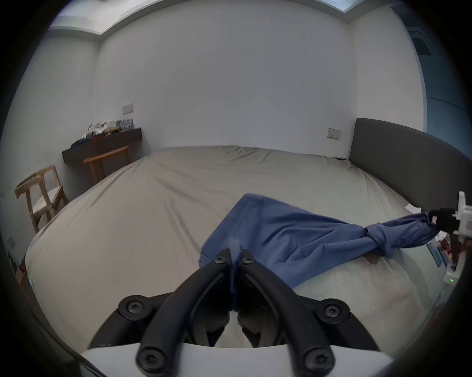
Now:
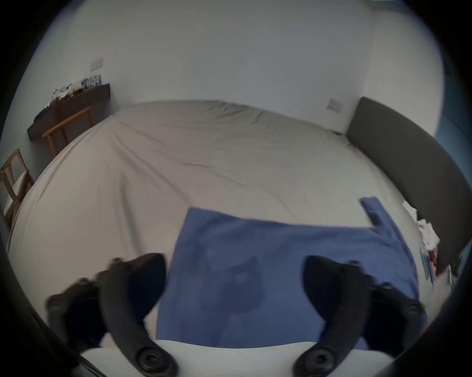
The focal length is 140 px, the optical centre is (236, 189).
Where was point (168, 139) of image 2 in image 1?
[200, 175]
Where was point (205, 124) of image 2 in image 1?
[224, 165]
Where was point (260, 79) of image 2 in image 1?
[265, 124]
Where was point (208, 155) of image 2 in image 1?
[226, 184]
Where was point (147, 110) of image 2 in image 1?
[180, 154]
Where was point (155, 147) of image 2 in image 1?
[193, 180]
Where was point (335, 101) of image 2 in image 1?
[334, 129]
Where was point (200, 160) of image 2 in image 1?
[221, 187]
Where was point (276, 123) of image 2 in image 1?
[278, 160]
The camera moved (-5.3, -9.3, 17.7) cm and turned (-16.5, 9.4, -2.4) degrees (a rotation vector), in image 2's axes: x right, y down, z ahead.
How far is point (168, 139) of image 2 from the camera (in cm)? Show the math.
Match in image 1: (200, 175)
Lens distortion: too large to triangulate
Depth by eye ~ 35.3 cm
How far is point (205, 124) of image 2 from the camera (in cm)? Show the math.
Match in image 1: (224, 165)
Lens distortion: too large to triangulate
Depth by eye ~ 46.2 cm
